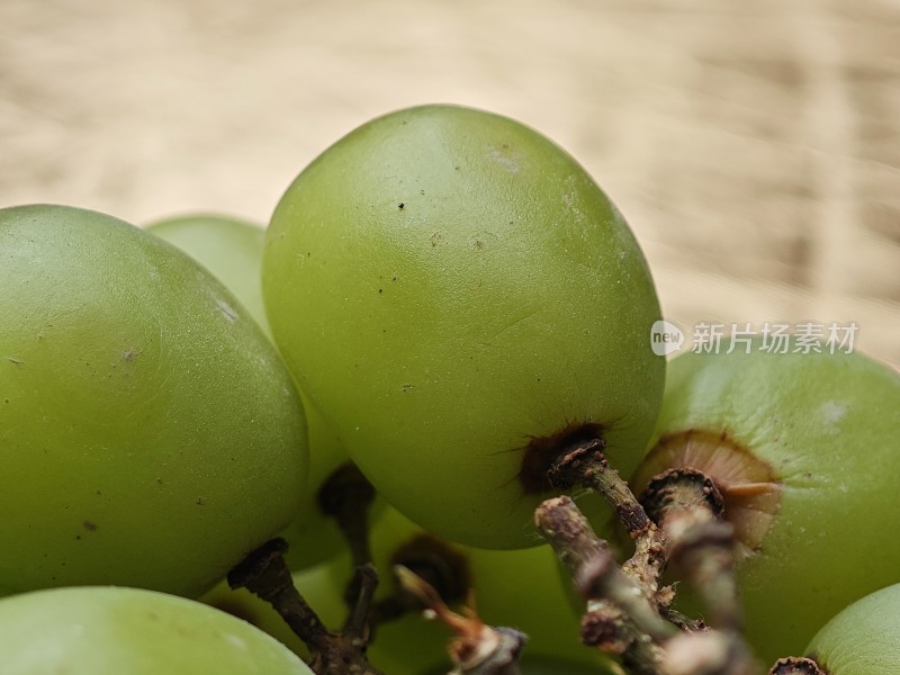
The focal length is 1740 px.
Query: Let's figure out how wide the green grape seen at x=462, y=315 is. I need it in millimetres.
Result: 21 mm.
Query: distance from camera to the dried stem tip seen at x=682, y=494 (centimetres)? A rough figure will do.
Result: 9 cm.
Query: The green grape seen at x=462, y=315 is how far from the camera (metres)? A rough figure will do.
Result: 0.08 m.
